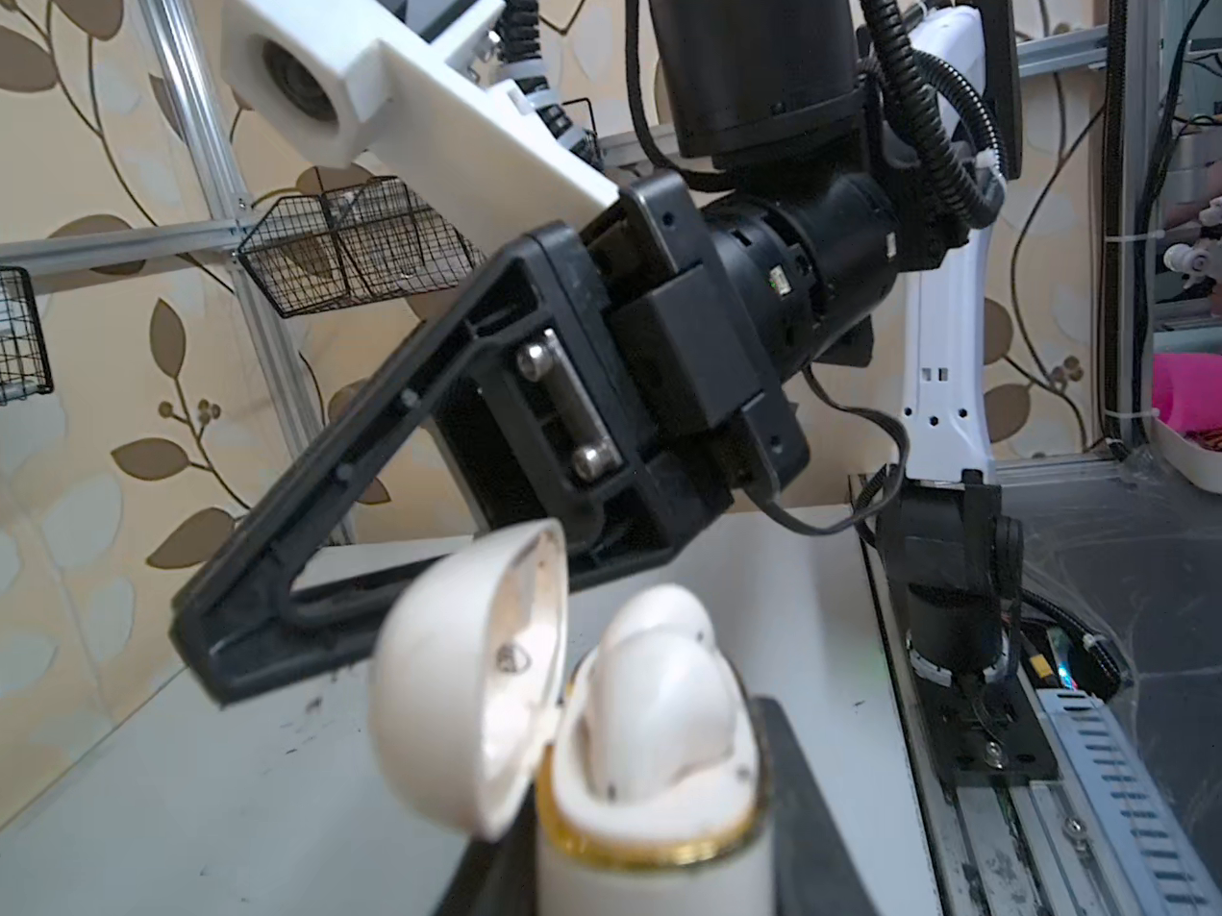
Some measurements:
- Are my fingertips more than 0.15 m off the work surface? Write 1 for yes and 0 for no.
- 1
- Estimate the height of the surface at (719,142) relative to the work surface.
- 0.370 m
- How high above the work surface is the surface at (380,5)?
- 0.408 m
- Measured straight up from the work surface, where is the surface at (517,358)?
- 0.337 m
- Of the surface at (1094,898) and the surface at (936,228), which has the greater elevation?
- The surface at (936,228)
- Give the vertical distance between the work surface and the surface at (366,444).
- 0.331 m
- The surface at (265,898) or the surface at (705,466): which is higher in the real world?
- The surface at (705,466)
